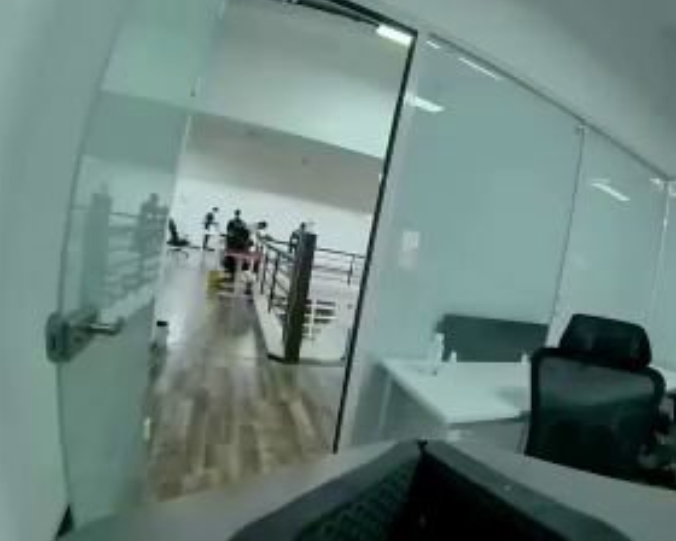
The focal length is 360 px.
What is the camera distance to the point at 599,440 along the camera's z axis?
3.302 ft

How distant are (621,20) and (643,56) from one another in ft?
1.200

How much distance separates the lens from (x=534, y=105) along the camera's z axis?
5.735ft

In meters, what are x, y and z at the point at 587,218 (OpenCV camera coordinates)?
(1.574, -0.338, 1.956)

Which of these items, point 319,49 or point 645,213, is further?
point 319,49

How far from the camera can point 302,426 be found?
238.0cm

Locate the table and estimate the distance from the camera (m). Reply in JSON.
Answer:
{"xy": [443, 385], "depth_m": 1.398}

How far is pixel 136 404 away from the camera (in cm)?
120.0

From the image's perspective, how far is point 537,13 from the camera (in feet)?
5.388

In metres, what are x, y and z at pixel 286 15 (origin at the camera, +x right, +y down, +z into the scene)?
(-0.551, -2.276, 2.949)

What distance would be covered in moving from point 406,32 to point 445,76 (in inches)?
10.96

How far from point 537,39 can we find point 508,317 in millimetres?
1634

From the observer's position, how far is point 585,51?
1778 millimetres

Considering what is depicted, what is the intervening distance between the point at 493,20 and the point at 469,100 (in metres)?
0.500

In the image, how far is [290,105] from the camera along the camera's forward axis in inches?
122.84

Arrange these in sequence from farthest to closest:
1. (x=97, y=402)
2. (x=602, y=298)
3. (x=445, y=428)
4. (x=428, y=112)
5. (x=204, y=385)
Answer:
(x=204, y=385) > (x=602, y=298) > (x=428, y=112) > (x=445, y=428) > (x=97, y=402)

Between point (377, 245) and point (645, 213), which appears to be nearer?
point (377, 245)

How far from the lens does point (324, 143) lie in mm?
3269
